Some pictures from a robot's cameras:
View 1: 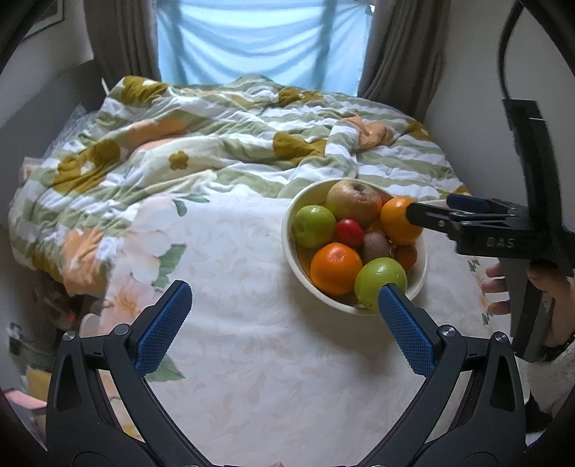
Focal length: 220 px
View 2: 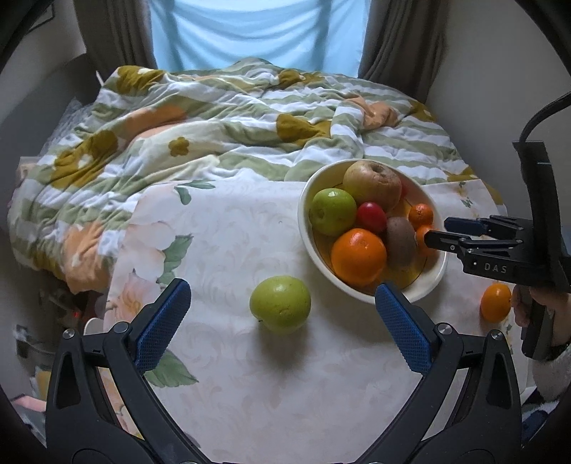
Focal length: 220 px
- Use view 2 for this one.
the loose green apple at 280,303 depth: 169 mm
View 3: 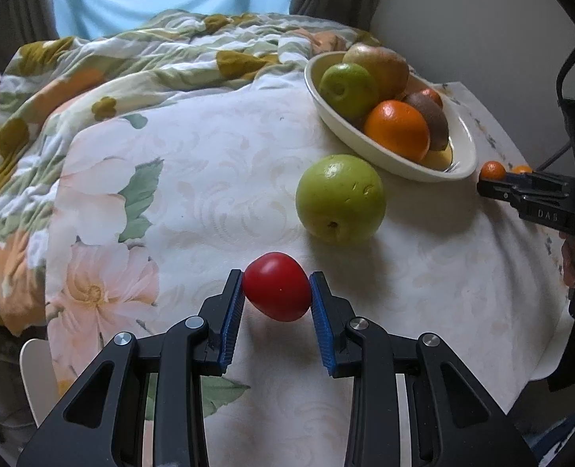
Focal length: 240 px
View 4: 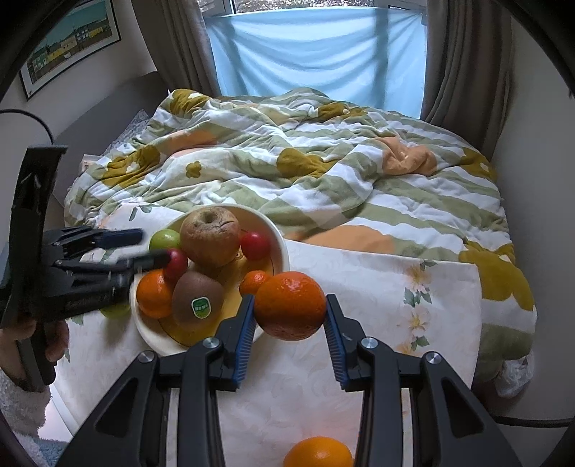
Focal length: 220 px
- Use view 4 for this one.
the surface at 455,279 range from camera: 207 mm
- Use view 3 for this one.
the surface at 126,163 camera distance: 158 mm
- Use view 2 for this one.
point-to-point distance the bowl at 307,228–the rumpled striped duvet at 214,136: 501 mm
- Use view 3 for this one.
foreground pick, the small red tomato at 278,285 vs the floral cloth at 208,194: the small red tomato
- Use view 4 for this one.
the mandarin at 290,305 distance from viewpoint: 98 mm
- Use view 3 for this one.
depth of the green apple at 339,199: 119 mm
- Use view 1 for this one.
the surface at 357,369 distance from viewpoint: 194 mm
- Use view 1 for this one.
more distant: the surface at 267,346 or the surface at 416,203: the surface at 267,346
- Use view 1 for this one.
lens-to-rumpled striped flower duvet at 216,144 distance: 639 mm
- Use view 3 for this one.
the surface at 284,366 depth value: 122 mm
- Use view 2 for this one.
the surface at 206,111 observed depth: 693 mm
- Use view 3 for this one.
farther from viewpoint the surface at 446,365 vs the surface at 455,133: the surface at 455,133
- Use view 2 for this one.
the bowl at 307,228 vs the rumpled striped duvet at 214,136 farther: the rumpled striped duvet
